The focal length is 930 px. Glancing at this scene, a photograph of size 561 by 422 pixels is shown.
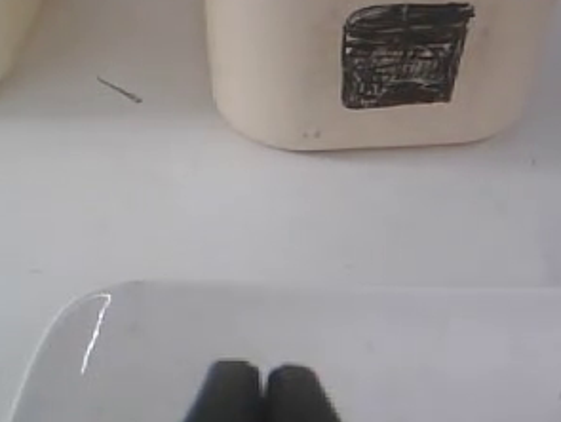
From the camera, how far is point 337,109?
1.461ft

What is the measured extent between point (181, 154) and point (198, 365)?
145 millimetres

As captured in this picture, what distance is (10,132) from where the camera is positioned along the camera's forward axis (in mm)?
480

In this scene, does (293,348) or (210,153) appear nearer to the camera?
(293,348)

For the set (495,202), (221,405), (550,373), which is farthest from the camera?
(495,202)

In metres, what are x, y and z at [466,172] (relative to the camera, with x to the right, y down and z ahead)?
(0.090, -0.019, 0.456)

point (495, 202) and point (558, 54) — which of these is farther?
point (558, 54)

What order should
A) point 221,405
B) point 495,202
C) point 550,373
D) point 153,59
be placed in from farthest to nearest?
1. point 153,59
2. point 495,202
3. point 550,373
4. point 221,405

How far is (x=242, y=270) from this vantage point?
397mm

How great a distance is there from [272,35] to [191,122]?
0.297ft

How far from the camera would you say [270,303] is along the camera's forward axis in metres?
0.370

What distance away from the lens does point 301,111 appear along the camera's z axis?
44.7cm

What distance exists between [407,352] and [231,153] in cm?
15.6

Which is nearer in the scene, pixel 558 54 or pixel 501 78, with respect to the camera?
pixel 501 78

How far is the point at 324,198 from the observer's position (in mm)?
439

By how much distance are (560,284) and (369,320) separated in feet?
0.279

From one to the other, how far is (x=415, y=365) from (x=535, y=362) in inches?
1.76

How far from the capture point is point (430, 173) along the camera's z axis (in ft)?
1.492

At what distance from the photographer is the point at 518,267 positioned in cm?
40.1

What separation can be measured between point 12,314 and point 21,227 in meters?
0.056

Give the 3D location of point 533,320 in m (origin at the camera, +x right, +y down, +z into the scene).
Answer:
(0.098, 0.042, 0.370)

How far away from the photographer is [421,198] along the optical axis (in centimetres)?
43.9

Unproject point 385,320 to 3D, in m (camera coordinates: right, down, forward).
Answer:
(0.041, 0.043, 0.369)
